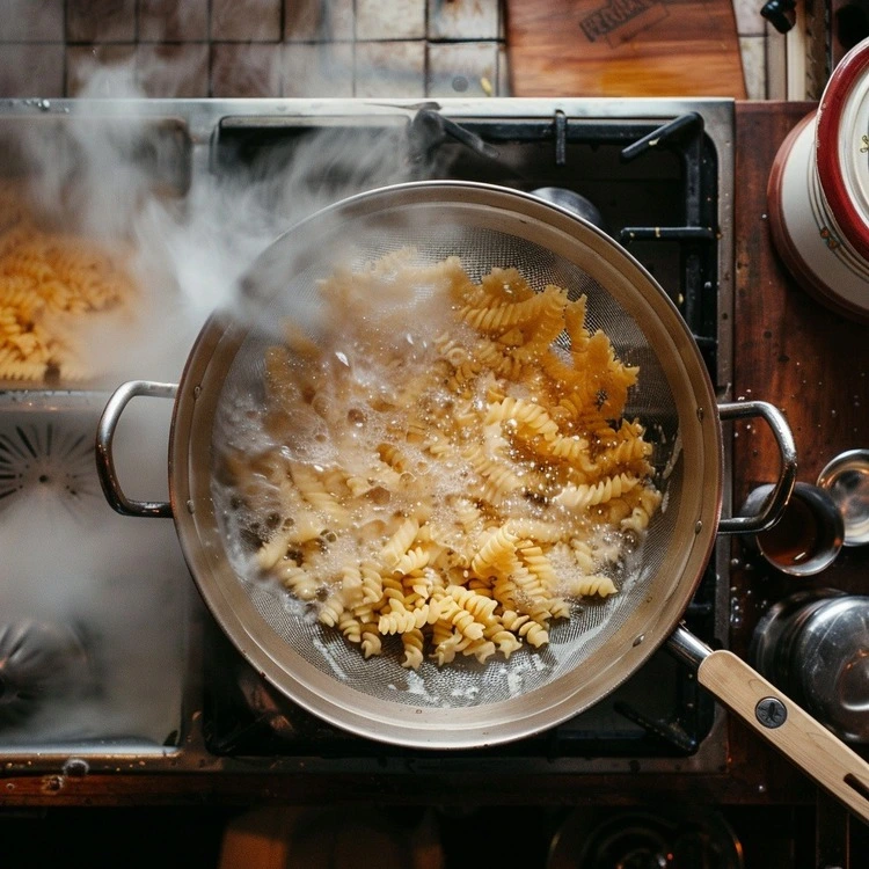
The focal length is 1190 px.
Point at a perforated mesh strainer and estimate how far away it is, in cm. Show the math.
Location: (574, 641)
Edge pixels: (448, 743), (458, 187)
Apparent size = √((458 − 448)² + (743 − 187)²) = 556 px
True size ≈ 28.8 cm
Distance from the camera = focal length × true size ÷ apparent size = 1190 × 28.8 ÷ 556 = 61.6 cm
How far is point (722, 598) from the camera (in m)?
0.684
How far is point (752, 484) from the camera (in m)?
0.692
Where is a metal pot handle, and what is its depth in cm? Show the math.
Location: (108, 453)
Edge pixels: (124, 515), (130, 380)
Apparent size = √((130 − 124)² + (515 − 380)²) = 135 px
True size ≈ 6.6 cm
Distance from the camera = focal length × true size ÷ apparent size = 1190 × 6.6 ÷ 135 = 58.2 cm
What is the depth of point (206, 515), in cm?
61.3
